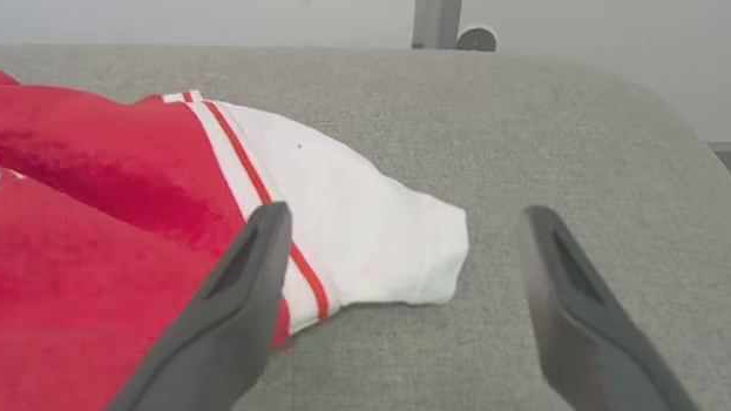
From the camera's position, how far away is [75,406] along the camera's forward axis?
168 millimetres

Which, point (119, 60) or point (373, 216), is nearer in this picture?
point (373, 216)

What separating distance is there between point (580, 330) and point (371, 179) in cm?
16.1

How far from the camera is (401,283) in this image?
219 millimetres

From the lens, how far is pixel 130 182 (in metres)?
0.23

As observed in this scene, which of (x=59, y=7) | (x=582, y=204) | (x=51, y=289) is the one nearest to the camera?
(x=51, y=289)

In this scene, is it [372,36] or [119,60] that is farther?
[372,36]

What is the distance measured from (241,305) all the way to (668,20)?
2.185 feet

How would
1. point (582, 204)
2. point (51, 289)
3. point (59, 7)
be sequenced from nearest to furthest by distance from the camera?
point (51, 289) → point (582, 204) → point (59, 7)

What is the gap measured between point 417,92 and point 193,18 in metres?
0.28

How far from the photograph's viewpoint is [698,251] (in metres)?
0.25

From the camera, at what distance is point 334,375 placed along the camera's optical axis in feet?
0.67

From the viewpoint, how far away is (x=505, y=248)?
0.25m

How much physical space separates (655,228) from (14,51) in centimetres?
37.2

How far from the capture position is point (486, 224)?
0.842 ft

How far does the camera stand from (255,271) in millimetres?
94

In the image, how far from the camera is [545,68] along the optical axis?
36.3cm

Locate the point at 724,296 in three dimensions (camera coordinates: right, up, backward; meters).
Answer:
(0.145, -0.037, -0.234)

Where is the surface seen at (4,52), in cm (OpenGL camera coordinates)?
(-21.9, 9.2, -35.0)

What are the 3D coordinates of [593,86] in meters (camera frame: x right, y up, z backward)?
(0.142, 0.073, -0.351)

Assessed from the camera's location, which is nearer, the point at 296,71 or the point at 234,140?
the point at 234,140

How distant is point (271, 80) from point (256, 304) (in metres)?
0.26
